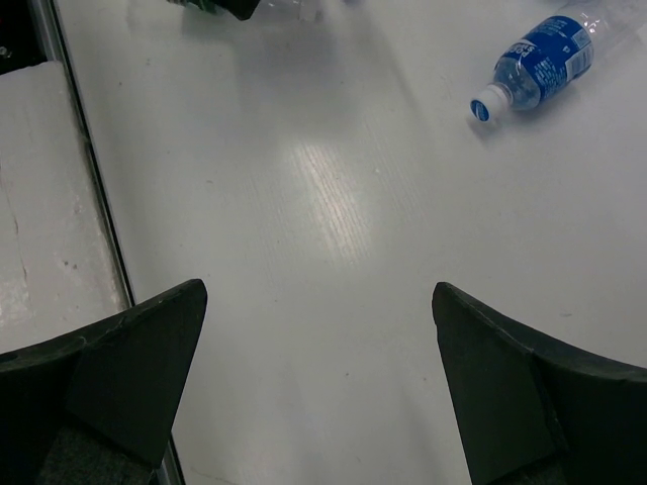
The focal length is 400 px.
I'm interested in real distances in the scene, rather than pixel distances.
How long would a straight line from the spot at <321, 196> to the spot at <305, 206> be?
Approximately 20 mm
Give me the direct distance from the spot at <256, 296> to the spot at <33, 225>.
Approximately 255 mm
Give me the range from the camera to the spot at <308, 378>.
Approximately 384 mm
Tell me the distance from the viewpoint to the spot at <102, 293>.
Approximately 405 mm
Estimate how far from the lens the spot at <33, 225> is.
Approximately 421 mm
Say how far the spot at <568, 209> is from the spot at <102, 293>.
Approximately 483 mm
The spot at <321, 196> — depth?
Approximately 414 mm
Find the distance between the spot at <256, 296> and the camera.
Approximately 400 mm
